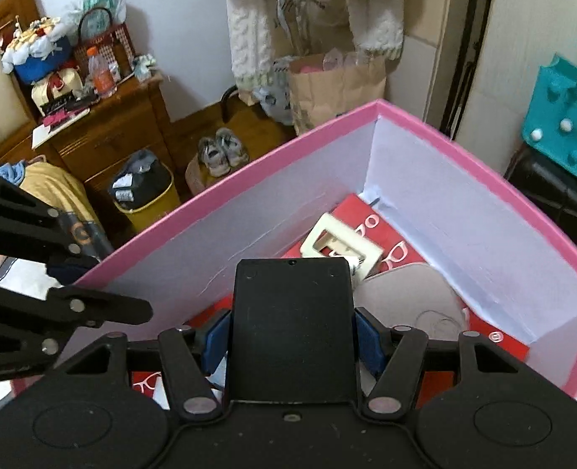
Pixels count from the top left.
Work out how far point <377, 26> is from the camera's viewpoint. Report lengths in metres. 0.842 m
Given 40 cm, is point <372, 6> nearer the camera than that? No
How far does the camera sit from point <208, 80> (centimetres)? 133.5 cm
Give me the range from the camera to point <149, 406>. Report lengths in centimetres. 5.1 cm
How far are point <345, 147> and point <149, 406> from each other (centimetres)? 19.9 cm
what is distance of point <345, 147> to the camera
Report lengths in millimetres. 212 mm
